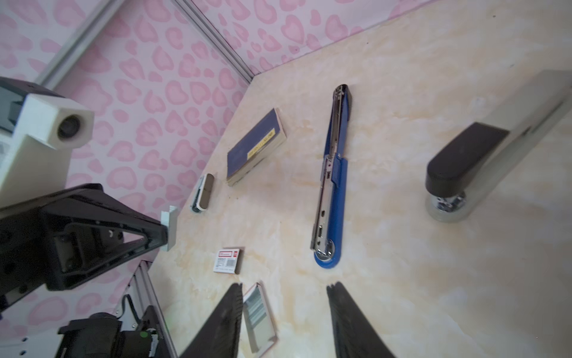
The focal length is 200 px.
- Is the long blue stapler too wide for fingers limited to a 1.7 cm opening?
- yes
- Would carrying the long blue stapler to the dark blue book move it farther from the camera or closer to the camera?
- farther
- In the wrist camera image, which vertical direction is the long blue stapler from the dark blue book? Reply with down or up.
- down
